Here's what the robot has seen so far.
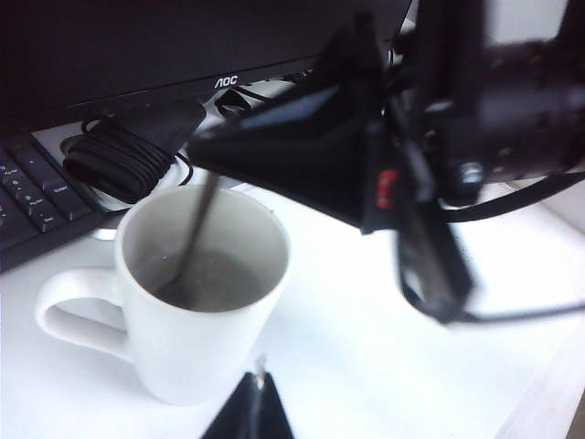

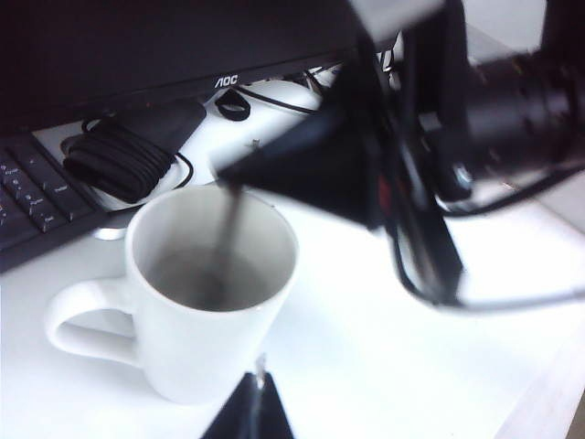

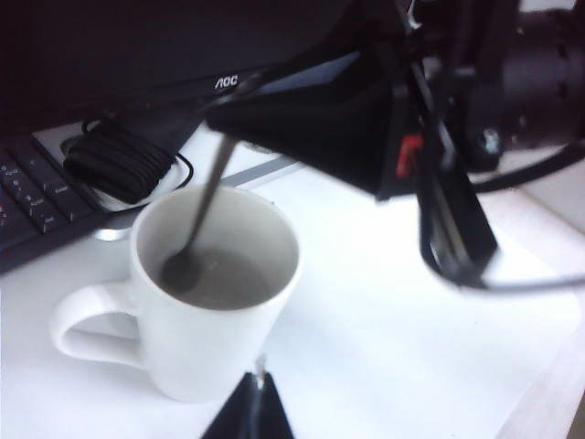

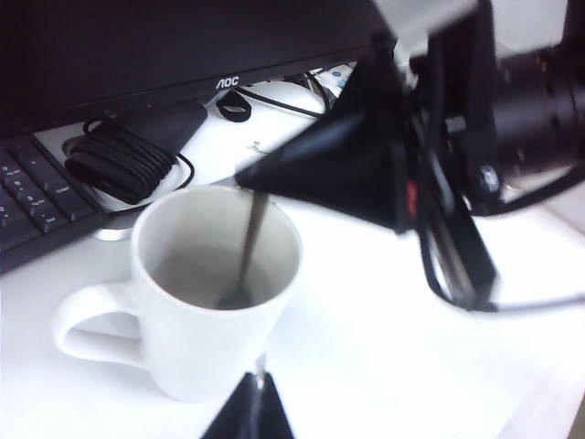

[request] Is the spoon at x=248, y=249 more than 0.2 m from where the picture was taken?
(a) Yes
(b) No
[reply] (a) Yes
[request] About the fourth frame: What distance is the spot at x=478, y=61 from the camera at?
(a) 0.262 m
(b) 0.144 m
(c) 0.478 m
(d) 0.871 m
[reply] (b) 0.144 m
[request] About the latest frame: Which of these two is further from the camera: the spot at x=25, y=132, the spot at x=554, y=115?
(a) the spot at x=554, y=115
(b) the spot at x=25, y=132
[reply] (b) the spot at x=25, y=132
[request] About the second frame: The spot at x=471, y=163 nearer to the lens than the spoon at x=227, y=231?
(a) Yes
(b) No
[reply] (a) Yes
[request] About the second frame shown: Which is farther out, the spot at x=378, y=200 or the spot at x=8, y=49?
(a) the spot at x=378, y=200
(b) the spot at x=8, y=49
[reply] (b) the spot at x=8, y=49
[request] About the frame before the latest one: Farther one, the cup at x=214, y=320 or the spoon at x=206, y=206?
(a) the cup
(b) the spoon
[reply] (b) the spoon
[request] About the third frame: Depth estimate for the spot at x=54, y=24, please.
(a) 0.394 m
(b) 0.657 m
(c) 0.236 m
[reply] (c) 0.236 m
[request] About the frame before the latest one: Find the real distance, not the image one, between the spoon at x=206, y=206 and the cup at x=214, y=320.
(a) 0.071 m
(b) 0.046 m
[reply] (a) 0.071 m
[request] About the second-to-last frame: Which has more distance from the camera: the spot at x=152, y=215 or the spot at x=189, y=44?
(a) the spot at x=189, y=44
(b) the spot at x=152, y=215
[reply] (a) the spot at x=189, y=44
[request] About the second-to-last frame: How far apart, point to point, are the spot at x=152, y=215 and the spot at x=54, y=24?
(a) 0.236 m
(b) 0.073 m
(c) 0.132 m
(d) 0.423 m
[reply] (c) 0.132 m
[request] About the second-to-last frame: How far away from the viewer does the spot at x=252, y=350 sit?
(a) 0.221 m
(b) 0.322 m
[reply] (a) 0.221 m
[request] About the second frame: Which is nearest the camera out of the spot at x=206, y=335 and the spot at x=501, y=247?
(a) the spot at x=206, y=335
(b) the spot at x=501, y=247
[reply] (a) the spot at x=206, y=335
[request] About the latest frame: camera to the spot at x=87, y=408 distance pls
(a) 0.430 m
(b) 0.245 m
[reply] (b) 0.245 m
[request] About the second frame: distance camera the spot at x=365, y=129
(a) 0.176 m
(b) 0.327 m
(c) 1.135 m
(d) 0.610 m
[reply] (a) 0.176 m
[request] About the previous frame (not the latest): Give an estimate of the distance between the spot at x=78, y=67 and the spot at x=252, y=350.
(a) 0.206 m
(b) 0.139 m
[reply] (a) 0.206 m
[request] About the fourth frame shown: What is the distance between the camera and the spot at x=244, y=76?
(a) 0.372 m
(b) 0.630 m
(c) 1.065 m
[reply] (a) 0.372 m
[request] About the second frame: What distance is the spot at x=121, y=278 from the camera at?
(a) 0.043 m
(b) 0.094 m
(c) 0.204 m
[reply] (c) 0.204 m
